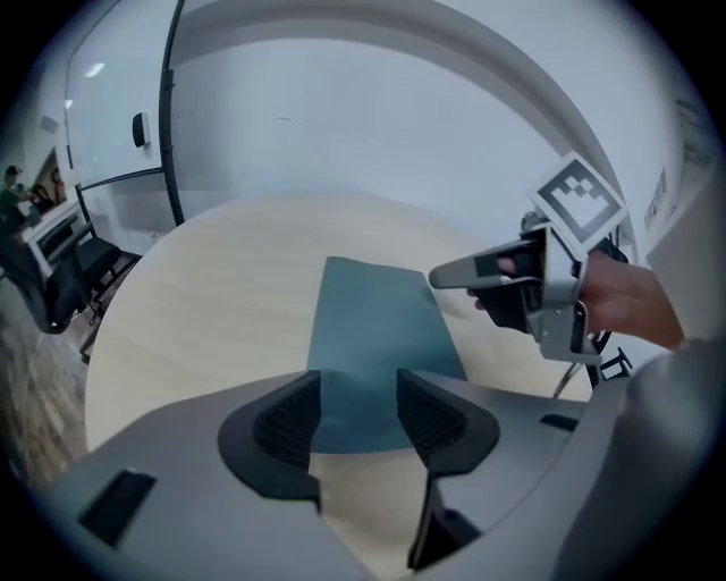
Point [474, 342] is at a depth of 20 centimeters.
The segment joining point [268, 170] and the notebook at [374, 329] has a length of 85 centimeters.
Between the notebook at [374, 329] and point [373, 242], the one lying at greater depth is point [373, 242].
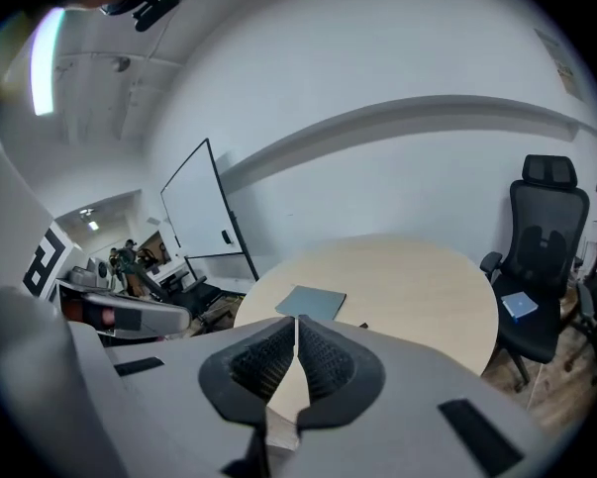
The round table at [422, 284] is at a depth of 42 centimeters.
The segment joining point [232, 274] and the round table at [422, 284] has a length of 207 centimeters.
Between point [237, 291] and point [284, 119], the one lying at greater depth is point [237, 291].
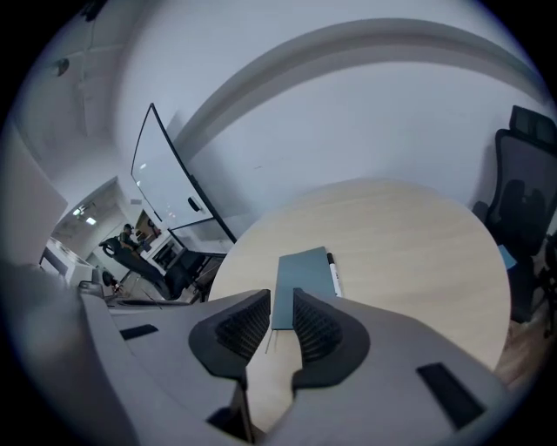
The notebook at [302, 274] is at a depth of 37 centimeters.
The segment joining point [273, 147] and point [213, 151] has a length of 55 centimeters.
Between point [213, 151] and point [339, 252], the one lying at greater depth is point [213, 151].
